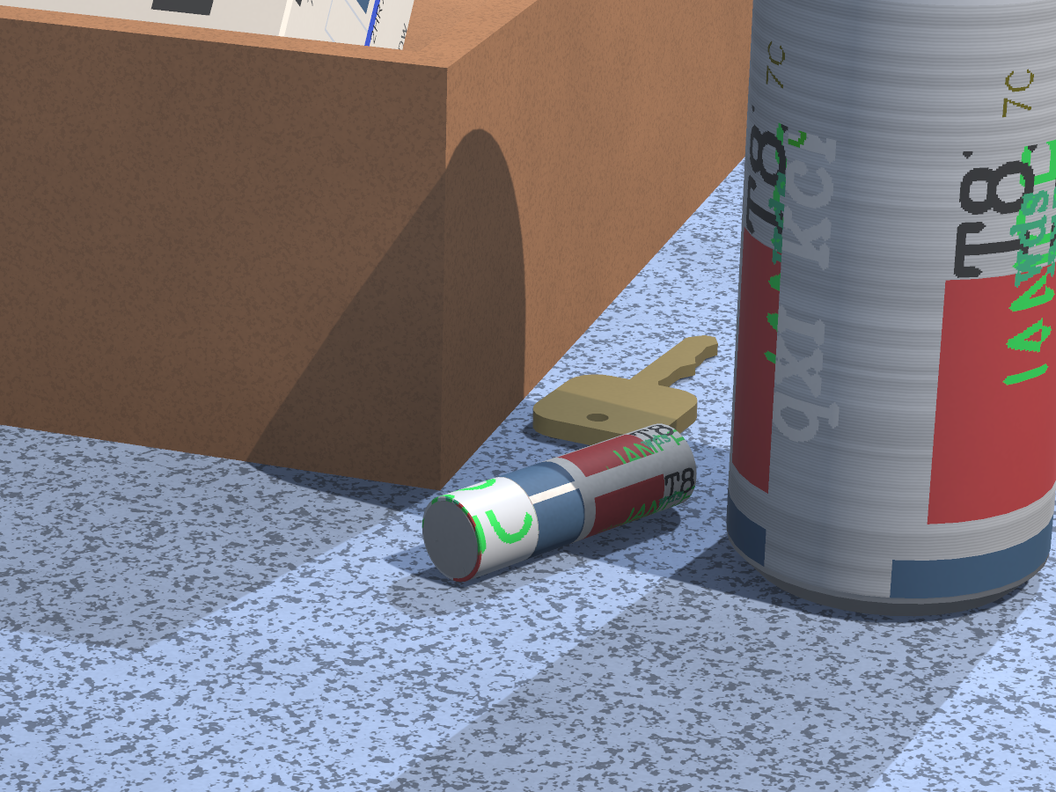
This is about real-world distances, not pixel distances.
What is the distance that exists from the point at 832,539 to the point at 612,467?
0.045 meters

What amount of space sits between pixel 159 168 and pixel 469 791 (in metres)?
0.146

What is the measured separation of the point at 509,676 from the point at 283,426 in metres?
0.090

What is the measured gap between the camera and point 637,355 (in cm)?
63.1

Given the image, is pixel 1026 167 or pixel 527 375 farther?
pixel 527 375

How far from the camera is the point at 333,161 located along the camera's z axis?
1.809ft

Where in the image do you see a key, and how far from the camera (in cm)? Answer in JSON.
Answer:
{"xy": [625, 399], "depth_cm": 59.9}

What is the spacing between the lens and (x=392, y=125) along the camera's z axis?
21.49 inches

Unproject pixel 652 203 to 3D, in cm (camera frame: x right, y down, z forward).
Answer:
(2.6, -4.0, 67.9)

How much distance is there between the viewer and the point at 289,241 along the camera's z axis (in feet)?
1.834

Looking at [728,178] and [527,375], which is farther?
[728,178]

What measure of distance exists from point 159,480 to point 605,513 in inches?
3.16

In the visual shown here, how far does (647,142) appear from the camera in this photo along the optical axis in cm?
66.9

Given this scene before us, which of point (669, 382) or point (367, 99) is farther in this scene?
point (669, 382)

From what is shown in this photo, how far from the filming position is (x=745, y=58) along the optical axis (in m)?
0.742

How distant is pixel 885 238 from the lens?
1.631ft

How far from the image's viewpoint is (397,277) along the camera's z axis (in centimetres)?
55.5

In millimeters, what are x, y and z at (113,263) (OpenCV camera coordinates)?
(-72, -23, 571)
